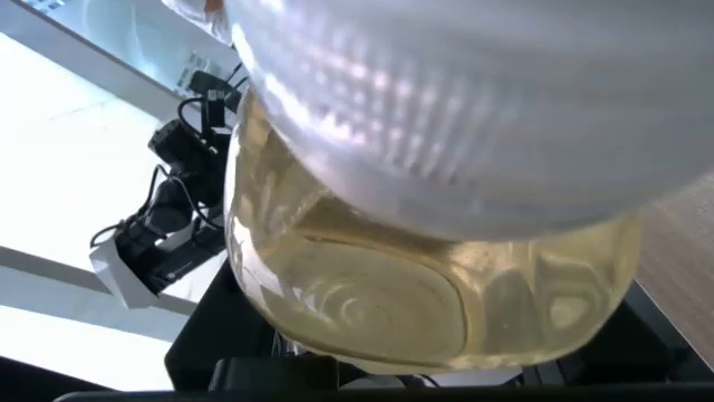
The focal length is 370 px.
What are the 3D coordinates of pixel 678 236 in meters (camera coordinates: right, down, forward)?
(0.280, 0.032, 0.311)

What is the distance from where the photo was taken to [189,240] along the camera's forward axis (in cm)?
52.9

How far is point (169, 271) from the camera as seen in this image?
541 millimetres

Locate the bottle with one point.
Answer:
(447, 223)

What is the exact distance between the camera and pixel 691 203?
1.052ft

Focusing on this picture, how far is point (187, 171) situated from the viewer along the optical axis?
1.647 ft

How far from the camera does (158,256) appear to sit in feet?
1.748

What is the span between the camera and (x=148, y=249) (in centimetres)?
53.1

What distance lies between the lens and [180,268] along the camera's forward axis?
544 millimetres

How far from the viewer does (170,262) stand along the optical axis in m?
0.536
